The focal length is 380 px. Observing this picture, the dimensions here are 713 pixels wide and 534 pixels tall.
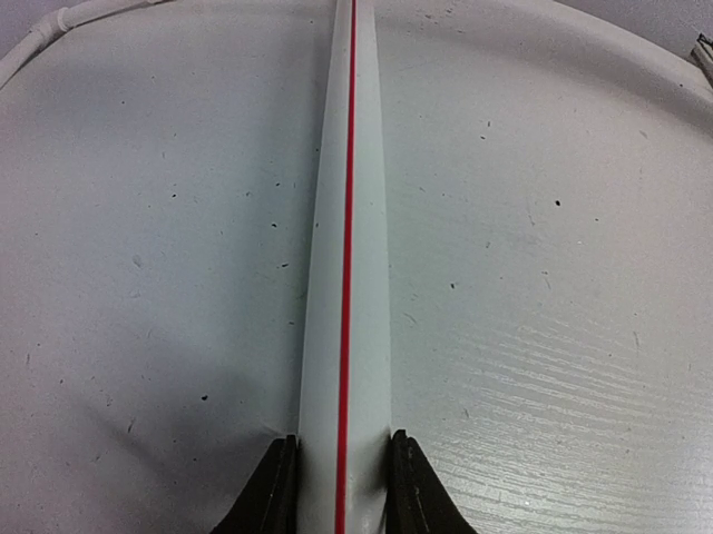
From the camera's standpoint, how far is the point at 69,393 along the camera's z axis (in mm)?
105

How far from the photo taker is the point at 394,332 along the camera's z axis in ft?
0.388

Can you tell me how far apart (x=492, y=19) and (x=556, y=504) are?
312 millimetres

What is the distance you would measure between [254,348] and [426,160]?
10.3 cm

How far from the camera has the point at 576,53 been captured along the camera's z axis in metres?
0.223

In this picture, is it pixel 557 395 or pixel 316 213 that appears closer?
pixel 557 395

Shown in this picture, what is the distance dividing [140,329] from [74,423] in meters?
0.044

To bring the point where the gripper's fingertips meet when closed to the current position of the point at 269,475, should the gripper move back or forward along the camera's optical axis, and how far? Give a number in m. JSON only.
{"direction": "back", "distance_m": 0.019}

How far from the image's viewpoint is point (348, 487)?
0.266 ft

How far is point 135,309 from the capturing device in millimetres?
122

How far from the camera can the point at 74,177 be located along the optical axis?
16.0 centimetres

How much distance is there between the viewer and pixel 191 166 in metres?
0.158

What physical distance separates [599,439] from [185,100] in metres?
0.245

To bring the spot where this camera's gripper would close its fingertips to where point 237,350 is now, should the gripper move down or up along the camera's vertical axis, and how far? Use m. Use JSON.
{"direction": "up", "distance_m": 0.023}

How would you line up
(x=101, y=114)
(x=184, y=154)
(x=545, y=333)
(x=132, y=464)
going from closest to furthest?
(x=132, y=464)
(x=545, y=333)
(x=184, y=154)
(x=101, y=114)

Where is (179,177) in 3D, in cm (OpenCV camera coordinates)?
(-7.4, -3.7, 15.5)

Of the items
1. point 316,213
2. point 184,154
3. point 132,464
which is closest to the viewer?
point 132,464

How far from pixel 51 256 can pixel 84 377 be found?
6.4 cm

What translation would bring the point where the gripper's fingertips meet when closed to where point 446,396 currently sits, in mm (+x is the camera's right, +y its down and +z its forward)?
(30, -10, 13)

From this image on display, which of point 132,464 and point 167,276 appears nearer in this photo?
point 132,464

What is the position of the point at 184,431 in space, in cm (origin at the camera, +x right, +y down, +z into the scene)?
(-5.0, 5.3, 10.2)

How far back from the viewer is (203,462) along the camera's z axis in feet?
0.318

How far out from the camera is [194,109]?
0.181m

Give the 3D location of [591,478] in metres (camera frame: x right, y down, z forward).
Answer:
(0.078, 0.070, 0.090)

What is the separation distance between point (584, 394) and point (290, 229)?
0.120 meters

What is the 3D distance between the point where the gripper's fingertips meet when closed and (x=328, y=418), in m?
0.011

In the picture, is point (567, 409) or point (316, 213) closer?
point (567, 409)
